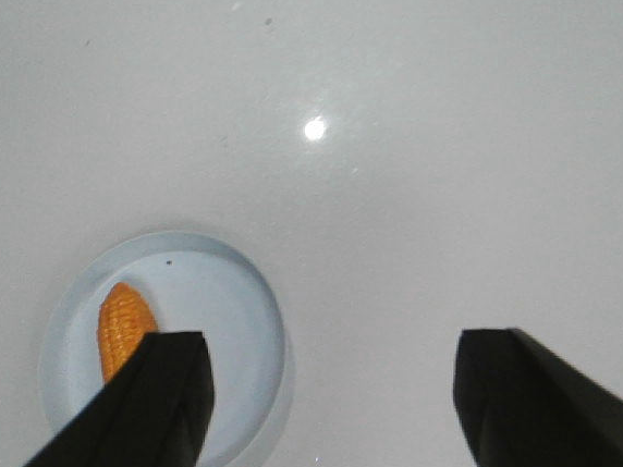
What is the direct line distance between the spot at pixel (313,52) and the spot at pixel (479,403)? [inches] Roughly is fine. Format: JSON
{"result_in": 16}
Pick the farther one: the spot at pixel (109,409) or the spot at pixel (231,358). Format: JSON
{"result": "spot at pixel (231,358)"}
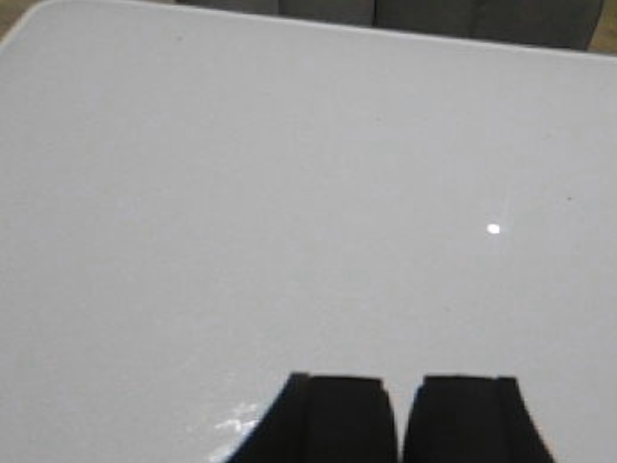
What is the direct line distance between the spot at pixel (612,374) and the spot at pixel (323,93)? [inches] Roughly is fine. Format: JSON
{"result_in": 15}
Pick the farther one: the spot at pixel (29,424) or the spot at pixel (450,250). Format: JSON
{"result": "spot at pixel (450,250)"}
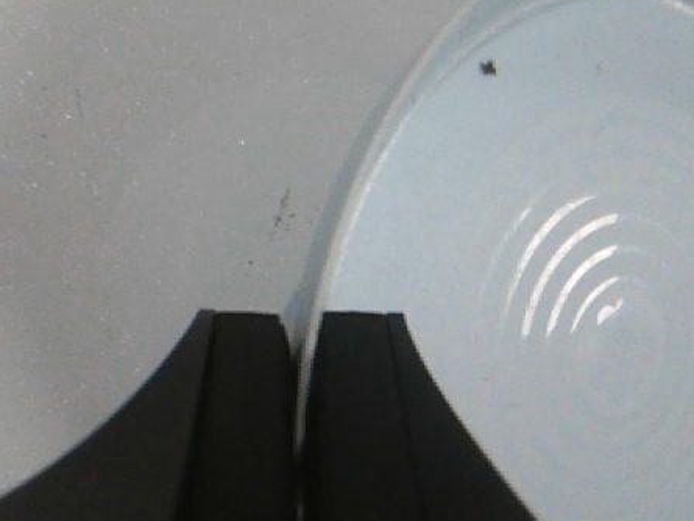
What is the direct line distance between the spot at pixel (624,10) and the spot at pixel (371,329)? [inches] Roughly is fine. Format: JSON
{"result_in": 4}
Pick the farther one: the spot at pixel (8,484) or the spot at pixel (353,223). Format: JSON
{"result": "spot at pixel (8,484)"}
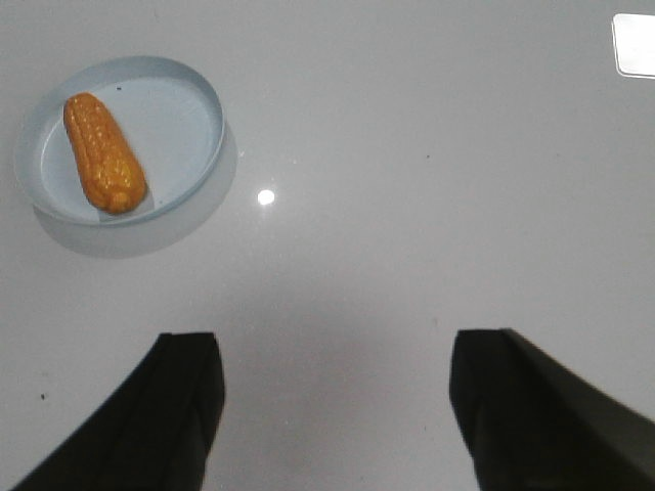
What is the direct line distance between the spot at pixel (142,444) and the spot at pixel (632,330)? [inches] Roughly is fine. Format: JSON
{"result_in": 15}
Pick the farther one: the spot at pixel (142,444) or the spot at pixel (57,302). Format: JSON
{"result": "spot at pixel (57,302)"}
